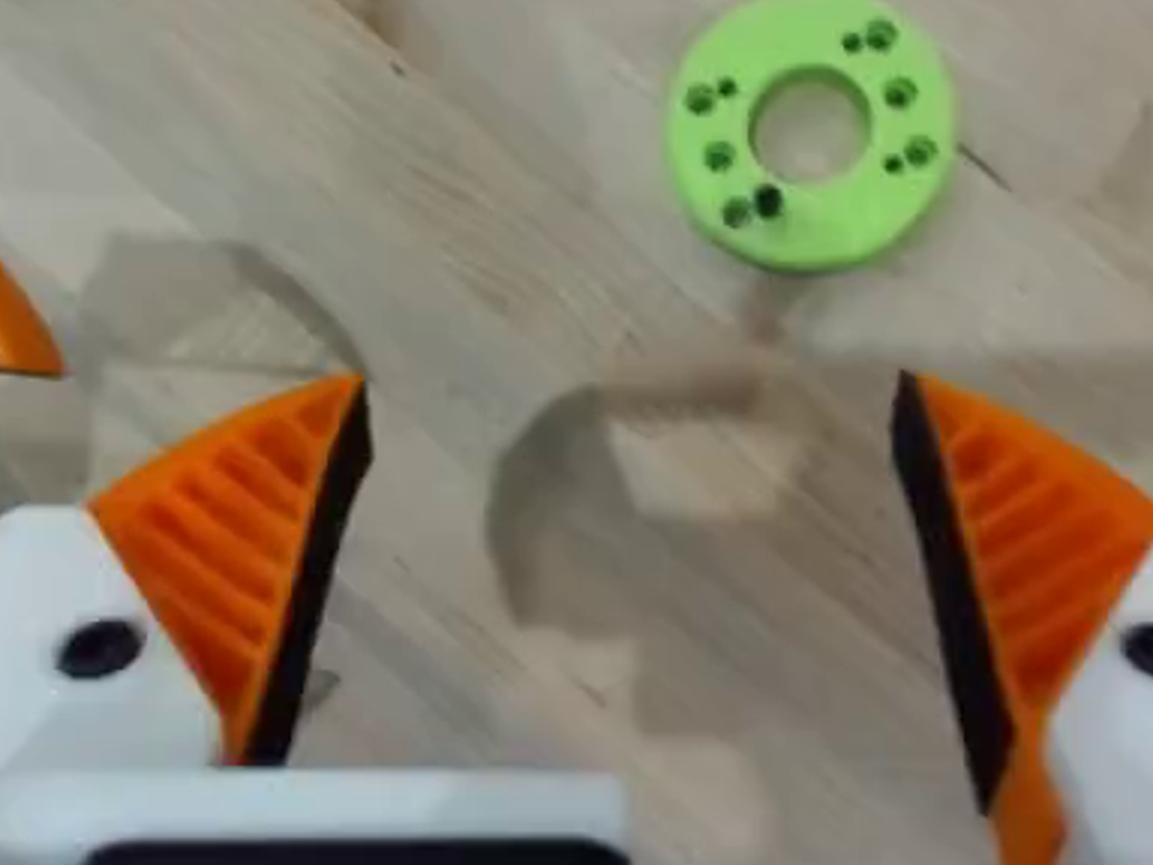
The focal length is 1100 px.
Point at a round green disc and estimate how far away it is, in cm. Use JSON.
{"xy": [794, 37], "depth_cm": 34.4}
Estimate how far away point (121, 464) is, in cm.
38.4
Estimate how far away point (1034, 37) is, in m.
0.355
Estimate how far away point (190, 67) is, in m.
0.386
